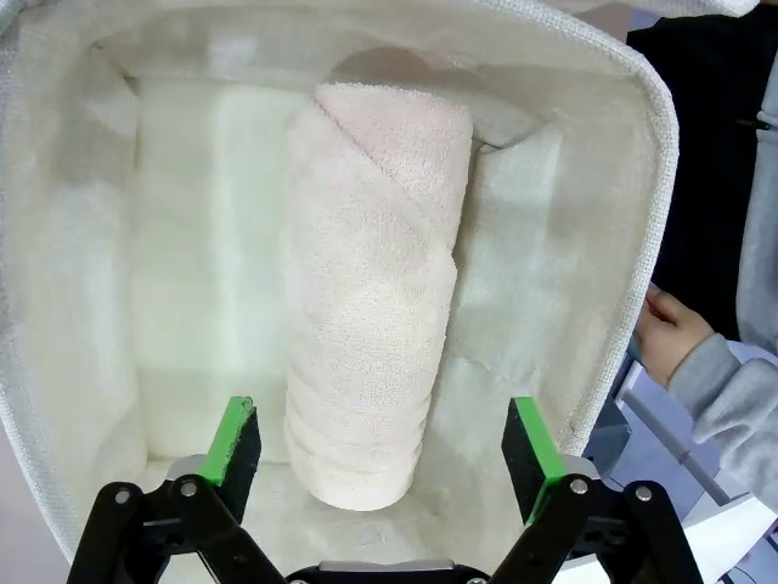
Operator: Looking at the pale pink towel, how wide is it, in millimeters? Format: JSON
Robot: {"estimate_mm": 68}
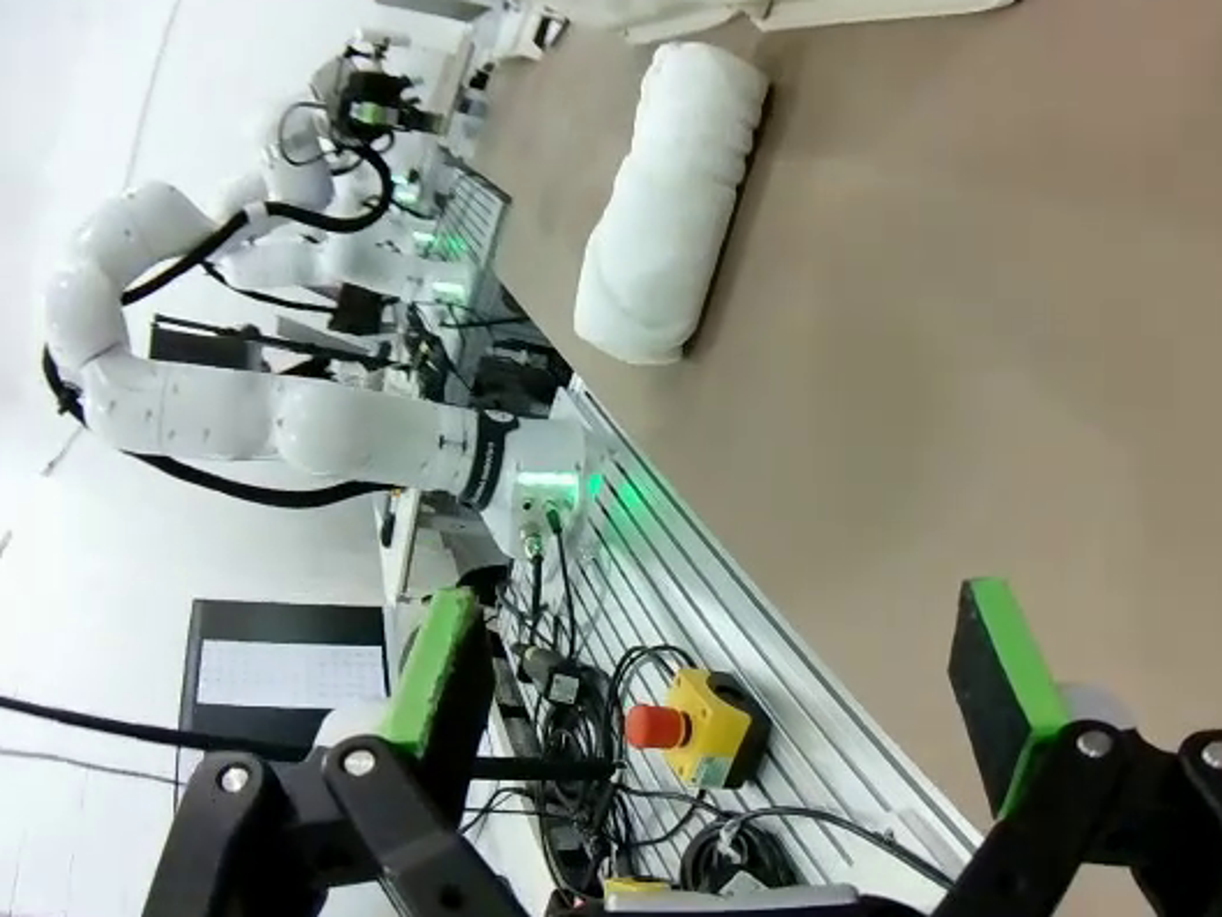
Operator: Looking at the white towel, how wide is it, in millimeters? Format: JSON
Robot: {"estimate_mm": 80}
